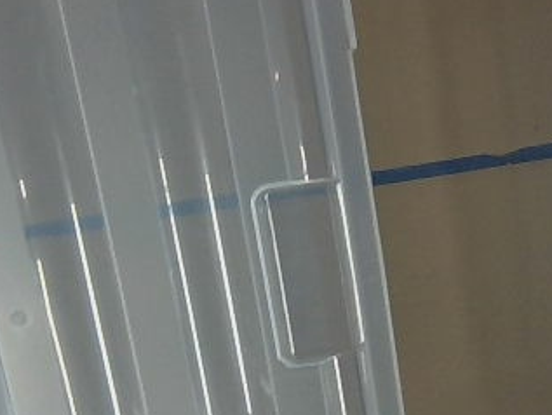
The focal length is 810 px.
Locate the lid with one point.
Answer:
[89, 278]

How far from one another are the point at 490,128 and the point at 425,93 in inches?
1.90

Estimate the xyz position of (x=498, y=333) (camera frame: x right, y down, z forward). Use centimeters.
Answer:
(15.3, 8.7, 54.9)

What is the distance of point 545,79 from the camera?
52.5 centimetres

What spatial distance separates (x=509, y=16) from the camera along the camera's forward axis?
51.9cm

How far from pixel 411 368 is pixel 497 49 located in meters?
0.220

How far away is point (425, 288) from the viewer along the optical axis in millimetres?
545

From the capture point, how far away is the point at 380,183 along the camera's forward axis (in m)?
0.535

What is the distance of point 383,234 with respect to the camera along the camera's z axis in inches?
21.30

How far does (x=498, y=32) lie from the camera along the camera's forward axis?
1.709 feet

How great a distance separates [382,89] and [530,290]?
0.169m

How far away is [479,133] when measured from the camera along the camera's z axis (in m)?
0.530

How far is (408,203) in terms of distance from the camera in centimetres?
53.7

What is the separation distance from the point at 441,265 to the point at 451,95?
113 millimetres

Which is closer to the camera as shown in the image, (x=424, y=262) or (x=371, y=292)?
(x=371, y=292)

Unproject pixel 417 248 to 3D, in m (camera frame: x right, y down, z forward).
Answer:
(0.095, 0.028, 0.541)
